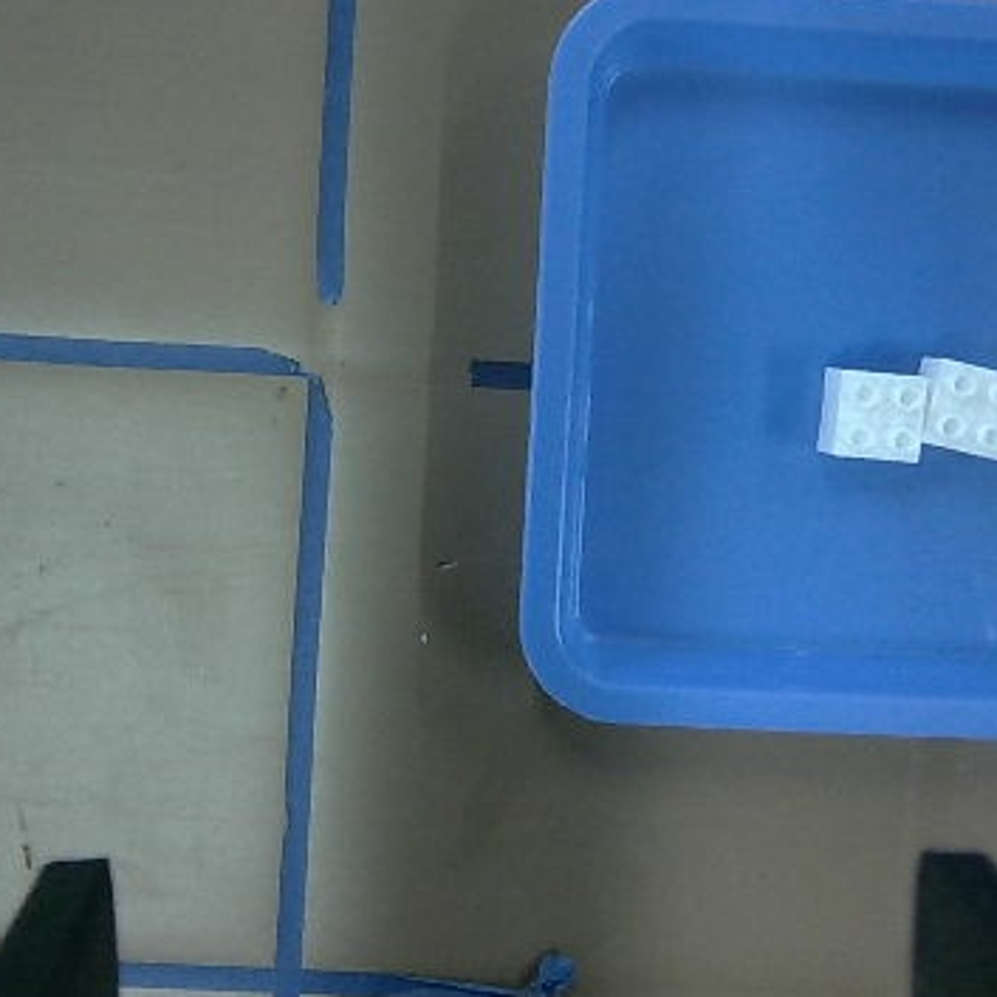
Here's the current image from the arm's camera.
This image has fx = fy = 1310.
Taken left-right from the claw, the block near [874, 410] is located 6 inches right.
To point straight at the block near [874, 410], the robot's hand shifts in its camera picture up.
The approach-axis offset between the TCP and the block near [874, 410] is 13 inches.
